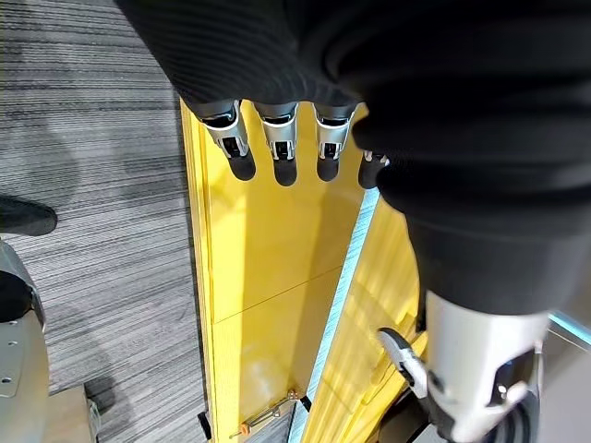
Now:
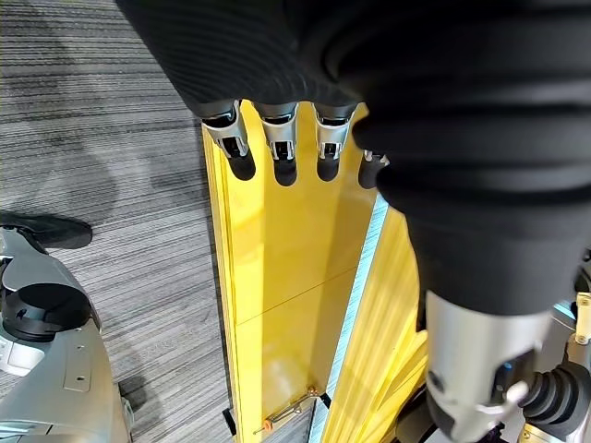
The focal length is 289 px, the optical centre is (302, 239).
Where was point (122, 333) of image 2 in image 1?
[89, 330]
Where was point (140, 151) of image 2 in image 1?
[113, 132]
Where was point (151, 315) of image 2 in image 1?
[122, 311]
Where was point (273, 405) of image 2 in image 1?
[251, 408]
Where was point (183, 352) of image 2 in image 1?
[156, 351]
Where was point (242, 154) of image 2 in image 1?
on the gripper
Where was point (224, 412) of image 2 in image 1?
[200, 415]
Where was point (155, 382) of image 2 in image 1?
[125, 383]
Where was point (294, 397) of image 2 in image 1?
[273, 400]
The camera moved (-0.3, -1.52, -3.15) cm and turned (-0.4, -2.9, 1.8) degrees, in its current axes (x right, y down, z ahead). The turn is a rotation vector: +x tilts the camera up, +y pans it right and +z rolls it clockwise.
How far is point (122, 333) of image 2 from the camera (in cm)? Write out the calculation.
Match in image 1: (89, 330)
Lens distortion: small
With the camera's turn undone = (89, 330) rotated by (0.4, 2.9, -1.8) degrees = (114, 331)
Disparity in x = 114 - 122 = -8 px, too small to triangulate
Depth ~ 79.5 cm
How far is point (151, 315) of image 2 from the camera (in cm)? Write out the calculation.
Match in image 1: (122, 311)
Lens distortion: small
With the camera's turn undone = (122, 311) rotated by (0.4, 2.9, -1.8) degrees = (144, 312)
Disparity in x = 144 - 151 = -7 px, too small to triangulate
Depth ~ 82.8 cm
